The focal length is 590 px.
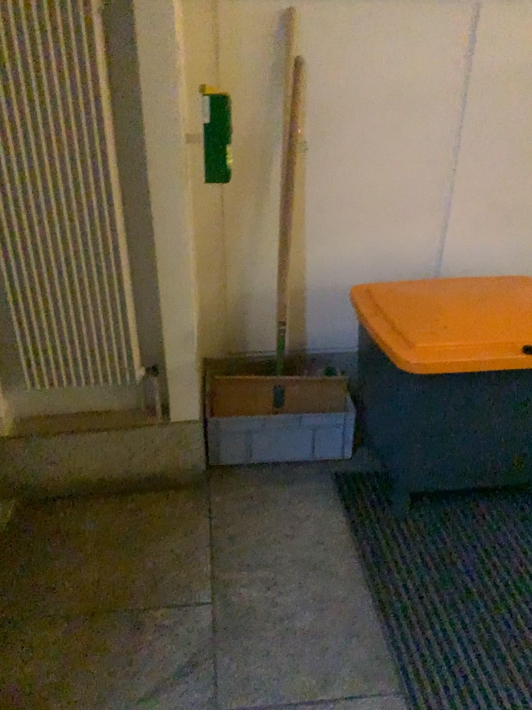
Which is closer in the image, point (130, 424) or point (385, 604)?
point (385, 604)

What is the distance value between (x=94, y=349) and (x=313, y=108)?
3.83 ft

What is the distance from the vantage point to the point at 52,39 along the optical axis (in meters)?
1.60

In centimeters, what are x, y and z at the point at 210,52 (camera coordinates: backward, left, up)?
(-203, 19, 101)

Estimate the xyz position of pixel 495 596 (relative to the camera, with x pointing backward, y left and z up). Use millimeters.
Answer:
(-1798, -706, -761)

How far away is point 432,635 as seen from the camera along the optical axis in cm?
168

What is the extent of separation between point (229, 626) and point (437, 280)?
1.44 meters

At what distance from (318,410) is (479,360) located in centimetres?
74

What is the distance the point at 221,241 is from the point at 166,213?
582mm

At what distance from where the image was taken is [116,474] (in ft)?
7.19

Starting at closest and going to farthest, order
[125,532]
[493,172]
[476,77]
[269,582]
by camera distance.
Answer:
[269,582]
[125,532]
[476,77]
[493,172]

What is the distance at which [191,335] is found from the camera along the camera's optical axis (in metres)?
2.24

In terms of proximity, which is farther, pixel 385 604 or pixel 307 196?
pixel 307 196

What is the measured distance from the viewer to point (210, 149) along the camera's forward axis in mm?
1877

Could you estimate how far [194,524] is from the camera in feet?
6.77

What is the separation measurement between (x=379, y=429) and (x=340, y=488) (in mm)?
354

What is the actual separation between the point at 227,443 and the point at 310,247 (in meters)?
0.86

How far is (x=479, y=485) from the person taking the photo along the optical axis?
213 centimetres

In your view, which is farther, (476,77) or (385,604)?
(476,77)

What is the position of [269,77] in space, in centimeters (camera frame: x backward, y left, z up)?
(-206, -1, 94)

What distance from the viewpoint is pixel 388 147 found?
223cm

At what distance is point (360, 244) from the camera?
2404mm

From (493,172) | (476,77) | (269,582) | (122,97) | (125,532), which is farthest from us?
(493,172)
